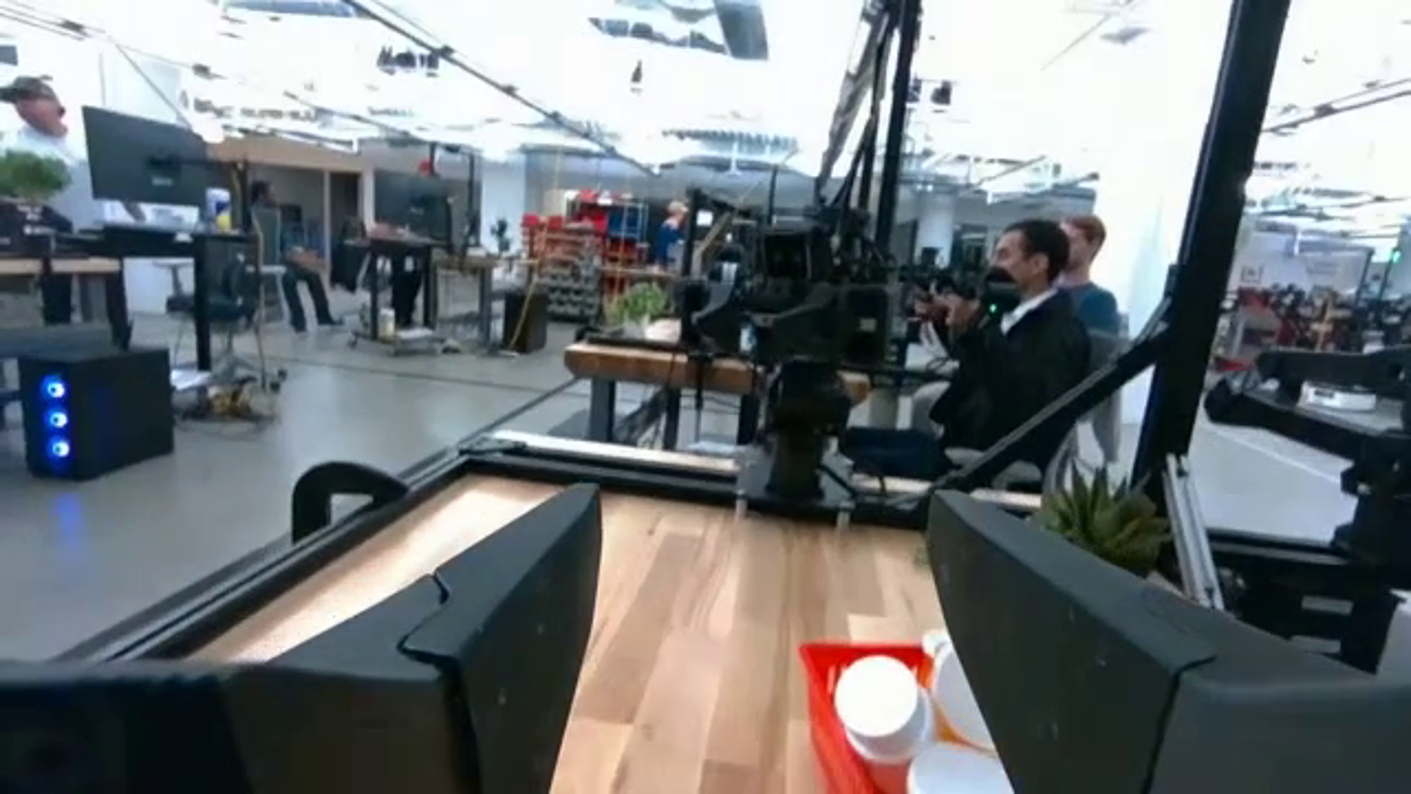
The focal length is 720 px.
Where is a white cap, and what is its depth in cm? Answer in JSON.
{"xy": [878, 698], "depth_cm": 30.3}
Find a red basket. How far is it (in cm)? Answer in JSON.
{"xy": [825, 658], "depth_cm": 39.9}
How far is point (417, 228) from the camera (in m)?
5.19
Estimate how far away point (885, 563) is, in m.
0.66
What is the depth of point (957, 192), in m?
5.06
